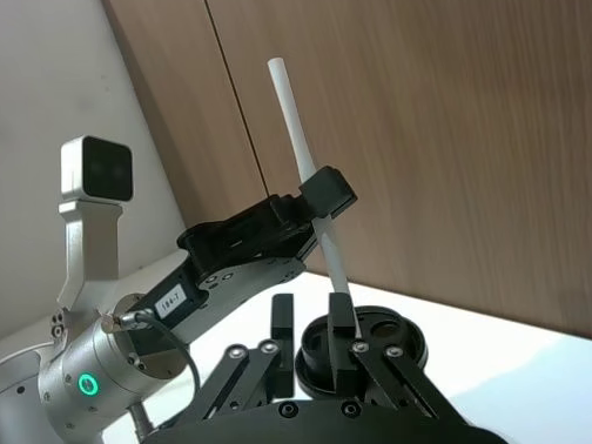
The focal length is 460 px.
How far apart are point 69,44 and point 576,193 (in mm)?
822

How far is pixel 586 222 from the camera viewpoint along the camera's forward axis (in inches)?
14.01

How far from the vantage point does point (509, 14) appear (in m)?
0.33

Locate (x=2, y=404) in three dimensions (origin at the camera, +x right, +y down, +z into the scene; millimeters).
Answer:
(-178, 111, 275)

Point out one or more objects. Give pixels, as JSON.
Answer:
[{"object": "straw", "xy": [303, 168]}]

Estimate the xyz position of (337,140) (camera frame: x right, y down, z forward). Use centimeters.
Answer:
(4.7, -9.3, 52.3)

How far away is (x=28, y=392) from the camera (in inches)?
10.88

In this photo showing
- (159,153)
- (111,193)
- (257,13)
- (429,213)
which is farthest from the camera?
(159,153)

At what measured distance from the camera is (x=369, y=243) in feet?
1.84

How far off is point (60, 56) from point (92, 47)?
0.196 feet

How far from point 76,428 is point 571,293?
0.39 meters

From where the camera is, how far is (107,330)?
25.3 cm

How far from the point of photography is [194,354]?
0.57 m

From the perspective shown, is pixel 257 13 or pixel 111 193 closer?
pixel 111 193

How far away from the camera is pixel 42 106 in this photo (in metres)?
0.79

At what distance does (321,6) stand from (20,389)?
1.348 ft

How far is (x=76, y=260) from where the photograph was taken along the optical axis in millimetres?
286

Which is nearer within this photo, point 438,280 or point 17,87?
point 438,280
